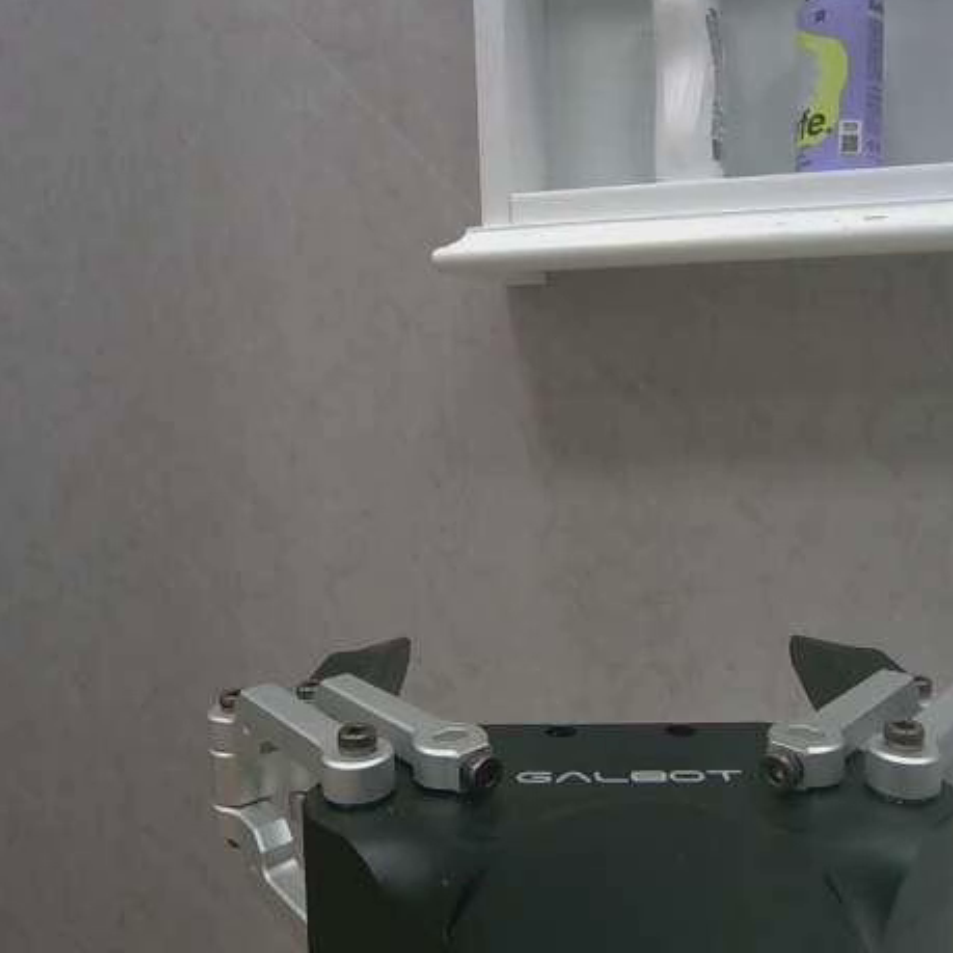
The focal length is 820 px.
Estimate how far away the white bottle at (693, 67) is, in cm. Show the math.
True size ≈ 3.6 cm
Opposite edges: (657, 68), (722, 67)
Size in pixels = √((722 − 657)² + (68 − 67)²) = 65 px
Distance = focal length × true size / size in pixels = 820 × 3.6 / 65 = 45.4 cm
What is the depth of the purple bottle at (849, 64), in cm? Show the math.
True size ≈ 4.0 cm
Opposite edges: (801, 63), (880, 65)
Size in pixels = √((880 − 801)² + (65 − 63)²) = 79 px
Distance = focal length × true size / size in pixels = 820 × 4.0 / 79 = 41.5 cm
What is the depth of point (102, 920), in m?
0.722
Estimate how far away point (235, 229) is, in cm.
59.5
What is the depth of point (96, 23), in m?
0.598
